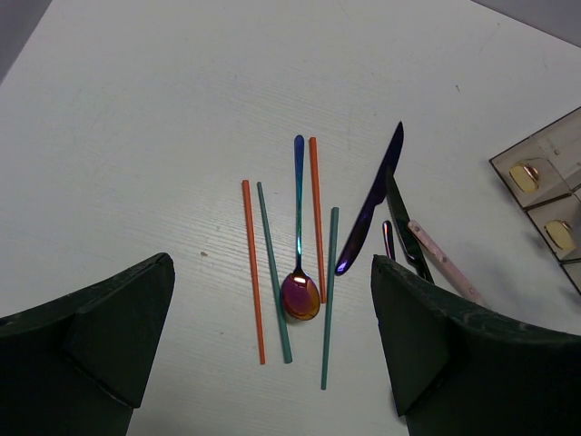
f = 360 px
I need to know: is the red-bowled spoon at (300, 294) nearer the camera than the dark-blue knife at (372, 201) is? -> yes
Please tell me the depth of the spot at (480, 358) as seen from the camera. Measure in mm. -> About 66mm from the camera.
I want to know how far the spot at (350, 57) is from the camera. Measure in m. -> Looks like 0.46m.
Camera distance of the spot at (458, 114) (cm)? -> Somewhere near 48cm.
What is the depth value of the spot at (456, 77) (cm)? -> That's 49cm.
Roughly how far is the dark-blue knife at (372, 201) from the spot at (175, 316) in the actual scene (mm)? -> That's roughly 247mm.
